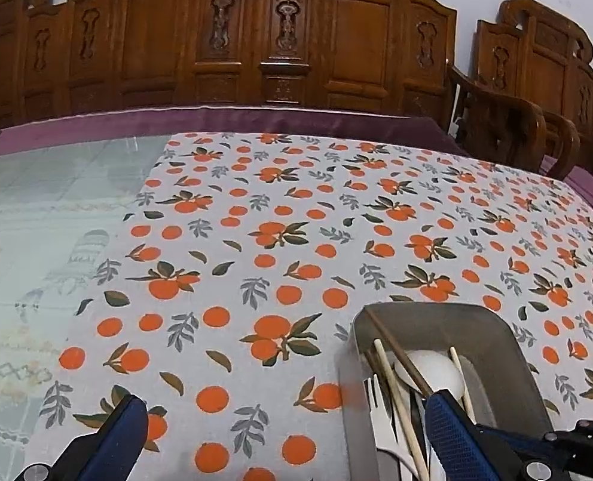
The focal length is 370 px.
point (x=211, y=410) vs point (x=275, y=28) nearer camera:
point (x=211, y=410)
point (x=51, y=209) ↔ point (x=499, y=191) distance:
26.8 inches
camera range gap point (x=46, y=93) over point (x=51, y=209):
26.8 inches
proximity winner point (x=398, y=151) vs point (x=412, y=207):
point (x=412, y=207)
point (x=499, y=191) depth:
21.9 inches
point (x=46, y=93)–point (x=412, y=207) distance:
54.0 inches
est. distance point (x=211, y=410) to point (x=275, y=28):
47.9 inches
